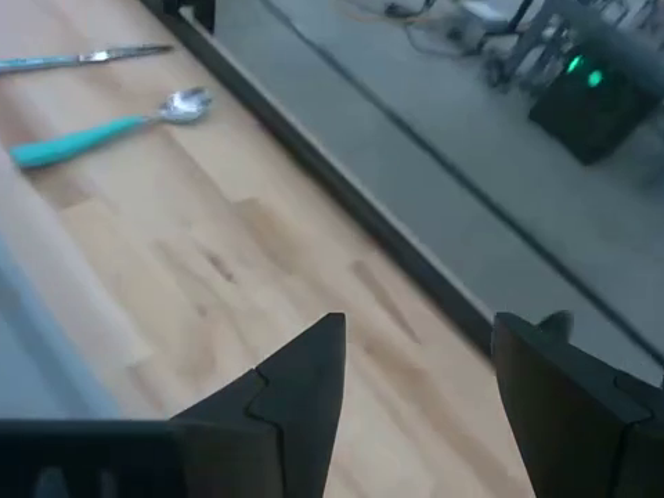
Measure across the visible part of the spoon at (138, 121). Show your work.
Real span ≈ 18.6 cm
Edge pixels: (17, 162), (210, 98)
Span in pixels = √((210 − 17)² + (162 − 98)²) = 203 px
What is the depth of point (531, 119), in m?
2.714
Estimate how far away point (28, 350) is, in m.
0.294
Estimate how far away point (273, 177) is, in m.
0.469
